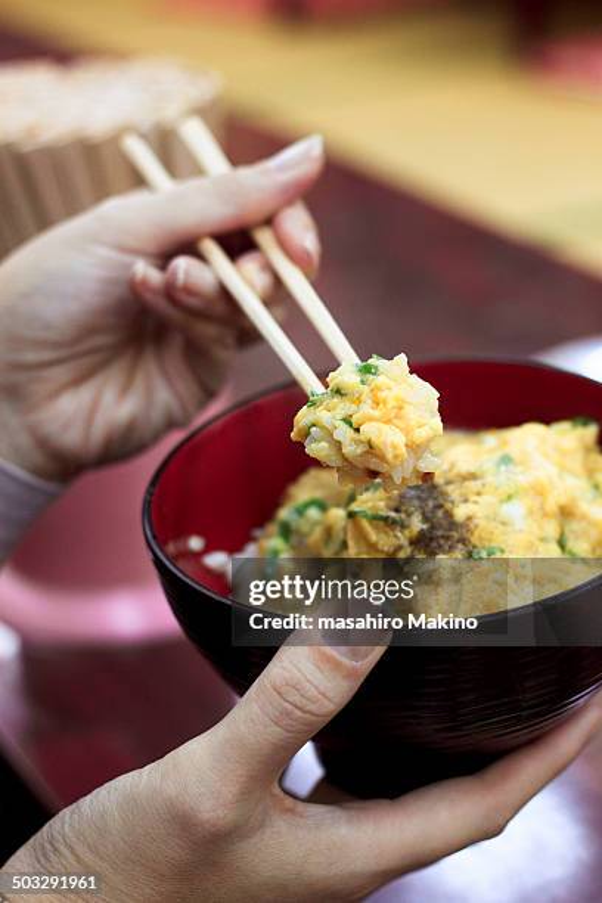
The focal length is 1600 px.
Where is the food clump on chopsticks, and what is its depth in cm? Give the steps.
Position in the image: (372, 424)
Edge pixels: (295, 416), (441, 428)
Size in pixels = √((441 - 295)² + (428 - 416)²) = 146 px
Actual size ≈ 3.5 cm
Depth = focal length × actual size / size in pixels = 1600 × 3.5 / 146 = 38.4 cm
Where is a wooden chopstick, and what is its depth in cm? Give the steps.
Position in the image: (226, 270)
Edge pixels: (126, 135), (317, 391)
Size in pixels = √((317 - 126)² + (391 - 135)²) = 319 px
Actual size ≈ 9.7 cm
Depth = focal length × actual size / size in pixels = 1600 × 9.7 / 319 = 48.7 cm
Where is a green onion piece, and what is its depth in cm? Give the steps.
Position in the image: (376, 517)
Edge pixels: (347, 512), (403, 521)
Size in pixels = √((403 - 347)² + (521 - 512)²) = 57 px
Actual size ≈ 1.5 cm
Depth = focal length × actual size / size in pixels = 1600 × 1.5 / 57 = 42.1 cm
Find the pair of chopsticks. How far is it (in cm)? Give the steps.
Position in the image: (227, 267)
Edge pixels: (130, 132), (322, 391)
Size in pixels = √((322 - 130)² + (391 - 132)²) = 322 px
Actual size ≈ 9.9 cm
Depth = focal length × actual size / size in pixels = 1600 × 9.9 / 322 = 49.2 cm
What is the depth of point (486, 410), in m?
0.487
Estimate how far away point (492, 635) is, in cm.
36.7
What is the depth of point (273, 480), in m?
0.492
